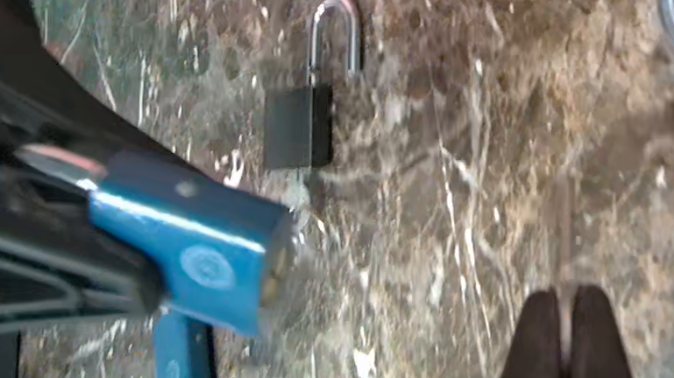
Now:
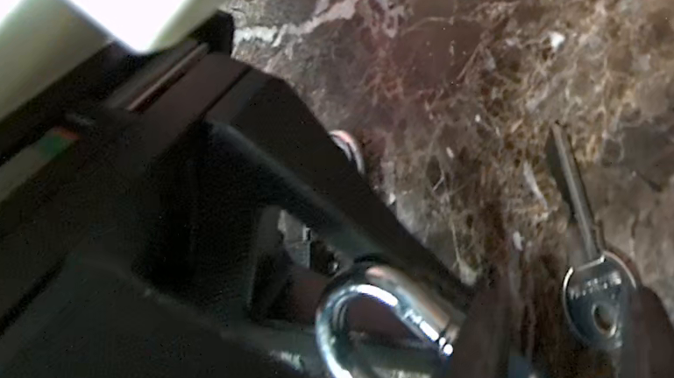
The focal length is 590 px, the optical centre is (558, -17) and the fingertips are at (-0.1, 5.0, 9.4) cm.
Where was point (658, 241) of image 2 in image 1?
[585, 53]
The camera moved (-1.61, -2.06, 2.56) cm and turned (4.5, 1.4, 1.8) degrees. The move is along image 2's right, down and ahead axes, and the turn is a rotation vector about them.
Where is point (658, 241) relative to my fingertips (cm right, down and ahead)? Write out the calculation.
In image 1: (585, 53)
Lens distortion: small
With the camera's turn undone = (585, 53) rotated by (-4.5, -1.4, -1.8) degrees = (574, 100)
Disparity in y = 100 − 241 = -141 px
Pixels from centre = 100 − (-17) = 117 px
Depth = (focal length × move down − pixels from centre × move ahead) / disparity = (590 × (-2.06) − 117 × 2.56) / (-141) = (-1215.4 − 299.52) / (-141) = -1514.92 / (-141) = 10.7 cm
Right of the camera ≈ 1.8 cm
Down from the camera ≈ 4.4 cm
Offset = (right, down, depth) − fingertips = (1.8, 4.4, 10.7) − (-0.1, 5.0, 9.4) = (1.9, -0.6, 1.3) cm
Between the fingers? maybe
